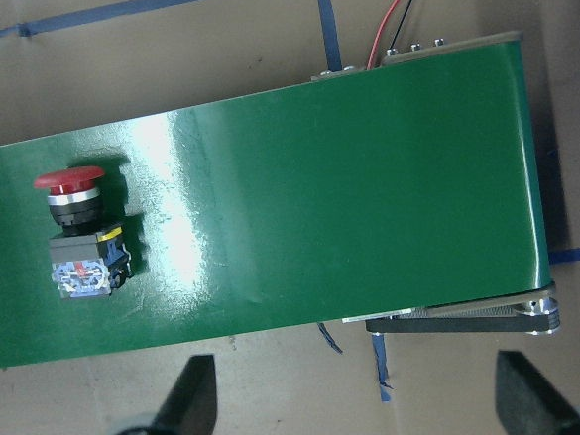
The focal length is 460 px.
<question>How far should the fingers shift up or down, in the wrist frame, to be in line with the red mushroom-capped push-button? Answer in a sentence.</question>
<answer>Looking through the wrist camera, the vertical separation between the gripper's forward line and the red mushroom-capped push-button is 0.054 meters up.</answer>
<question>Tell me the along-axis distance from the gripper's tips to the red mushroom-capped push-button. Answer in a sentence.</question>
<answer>To be level with the red mushroom-capped push-button, the gripper must still advance 0.128 meters.</answer>
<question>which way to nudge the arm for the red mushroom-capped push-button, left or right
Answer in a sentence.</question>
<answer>To line up with the red mushroom-capped push-button, the gripper must shift left.</answer>
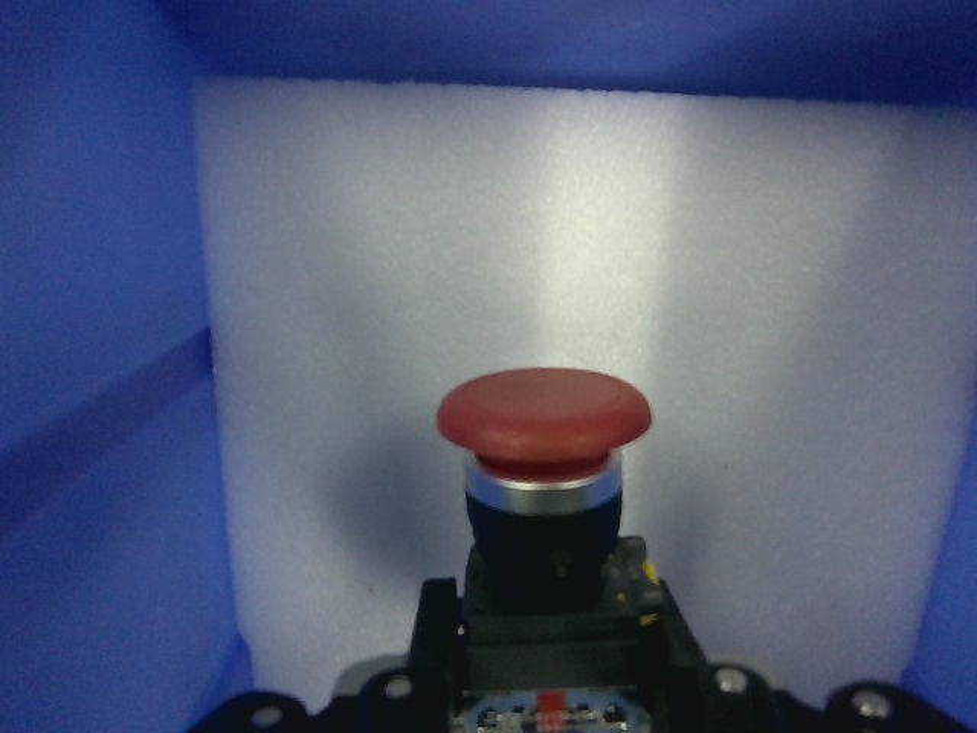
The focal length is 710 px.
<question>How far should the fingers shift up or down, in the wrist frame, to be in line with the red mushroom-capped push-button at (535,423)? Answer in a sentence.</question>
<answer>Looking through the wrist camera, the vertical separation between the gripper's forward line and the red mushroom-capped push-button at (535,423) is 0.050 meters up.</answer>
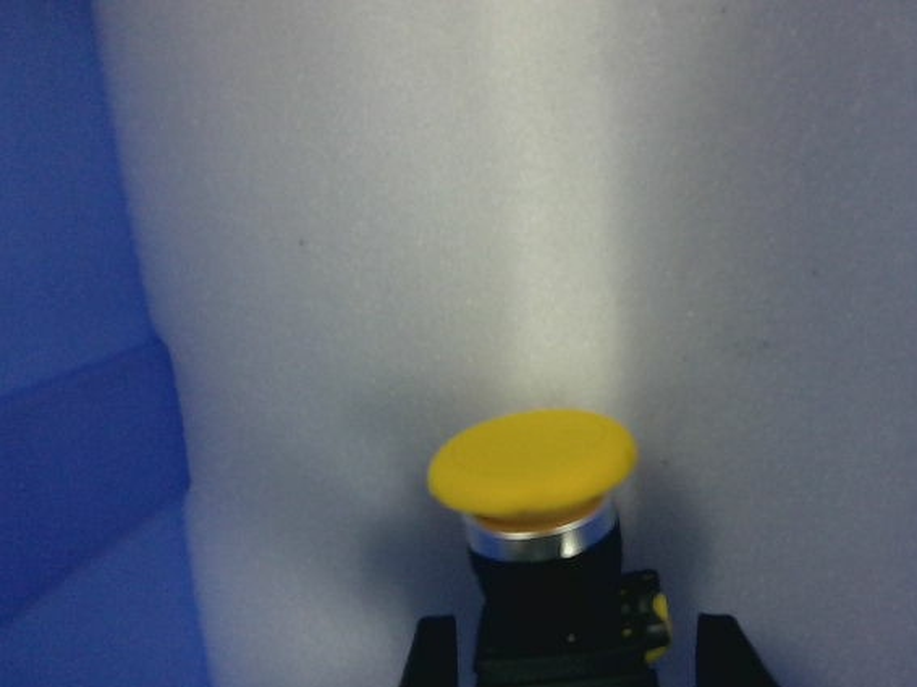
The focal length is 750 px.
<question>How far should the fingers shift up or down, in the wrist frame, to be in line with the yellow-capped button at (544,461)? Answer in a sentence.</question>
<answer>Looking through the wrist camera, the vertical separation between the gripper's forward line and the yellow-capped button at (544,461) is 0.046 meters up.</answer>
